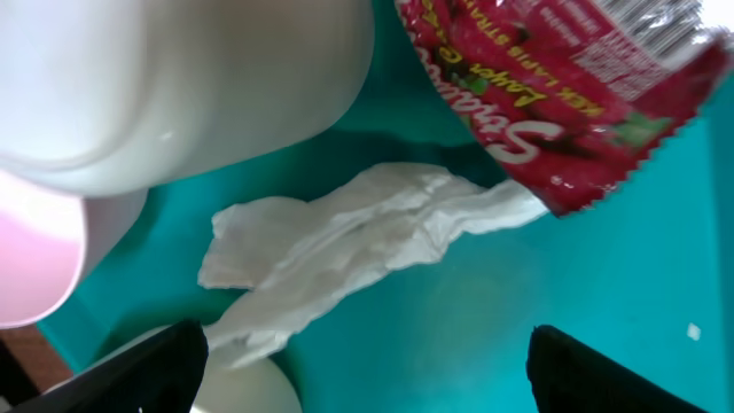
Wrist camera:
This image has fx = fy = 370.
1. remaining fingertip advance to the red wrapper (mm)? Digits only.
20
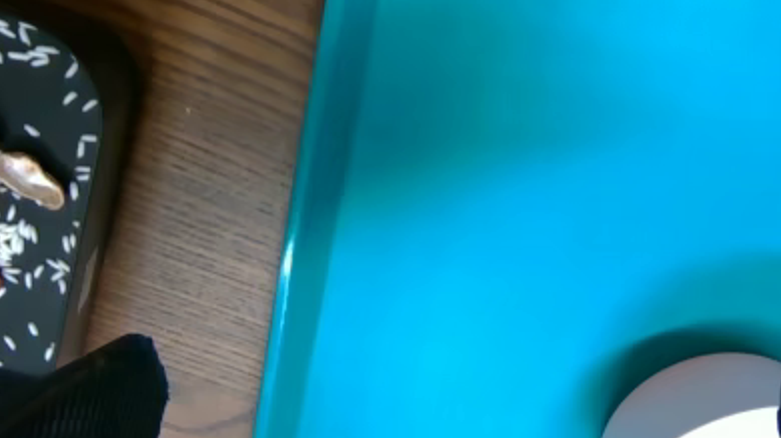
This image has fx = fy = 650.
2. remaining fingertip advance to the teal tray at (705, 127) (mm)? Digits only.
146
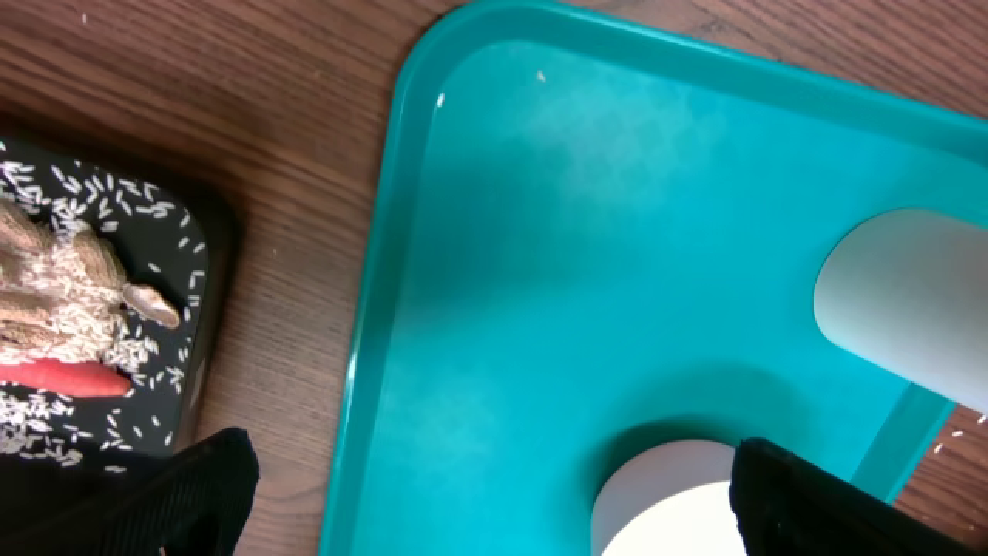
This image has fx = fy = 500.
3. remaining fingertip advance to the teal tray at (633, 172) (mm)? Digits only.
149
